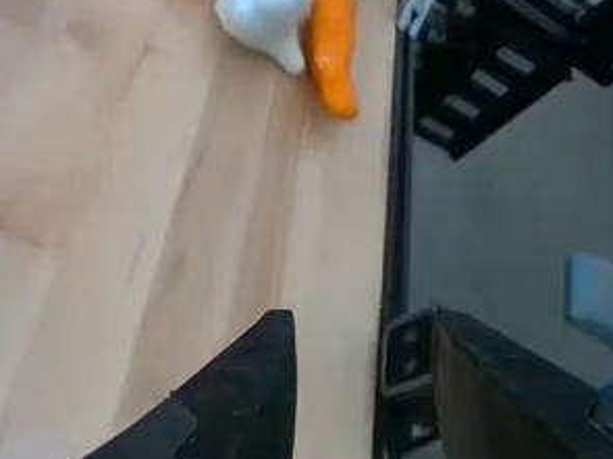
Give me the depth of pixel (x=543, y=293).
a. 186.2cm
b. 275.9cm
a
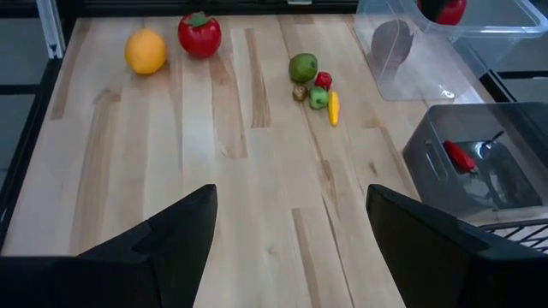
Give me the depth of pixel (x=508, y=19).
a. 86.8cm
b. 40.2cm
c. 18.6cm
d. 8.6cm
b
